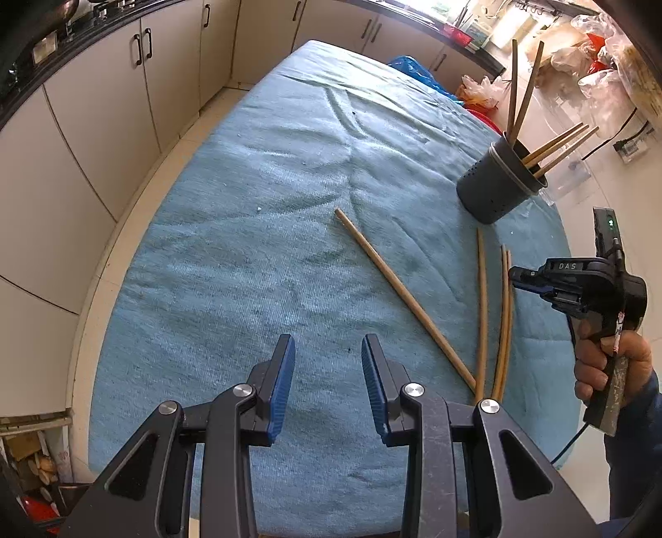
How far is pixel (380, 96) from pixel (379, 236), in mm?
The distance is about 268 millimetres.

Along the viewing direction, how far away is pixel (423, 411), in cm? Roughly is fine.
7 centimetres or so.

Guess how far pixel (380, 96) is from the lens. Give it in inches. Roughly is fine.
Looks like 13 inches.

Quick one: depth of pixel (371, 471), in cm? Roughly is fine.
14 centimetres from the camera.

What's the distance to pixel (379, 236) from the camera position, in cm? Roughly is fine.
Its depth is about 22 centimetres.

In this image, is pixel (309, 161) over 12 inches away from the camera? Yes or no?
No

